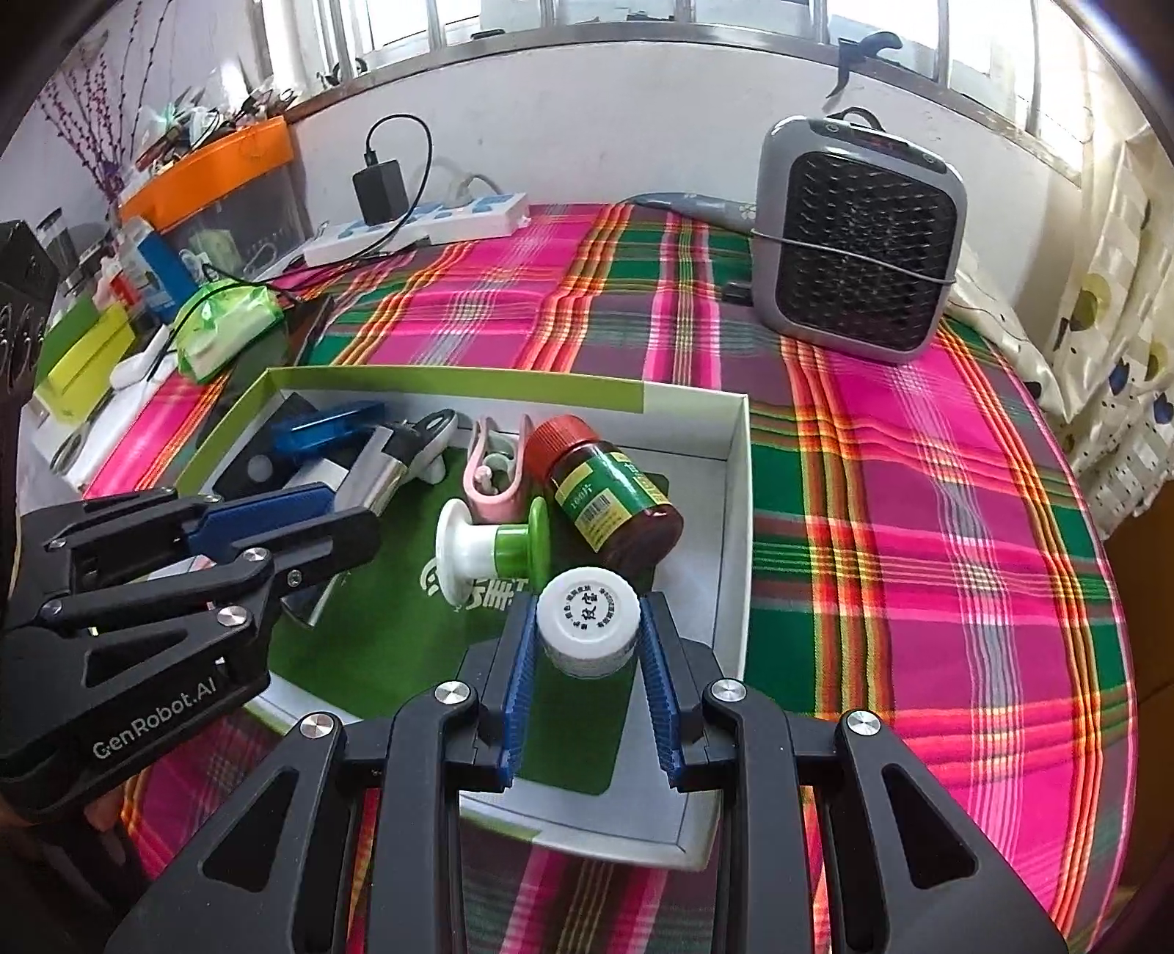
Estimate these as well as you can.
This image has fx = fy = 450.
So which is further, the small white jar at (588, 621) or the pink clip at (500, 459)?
pink clip
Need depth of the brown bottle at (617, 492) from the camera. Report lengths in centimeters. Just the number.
12.9
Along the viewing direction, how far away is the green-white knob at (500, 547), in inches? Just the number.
5.0
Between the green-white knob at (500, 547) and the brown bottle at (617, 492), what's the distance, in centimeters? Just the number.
3.7
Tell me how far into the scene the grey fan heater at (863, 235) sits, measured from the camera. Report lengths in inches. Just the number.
6.4
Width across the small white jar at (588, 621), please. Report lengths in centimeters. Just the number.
2.5
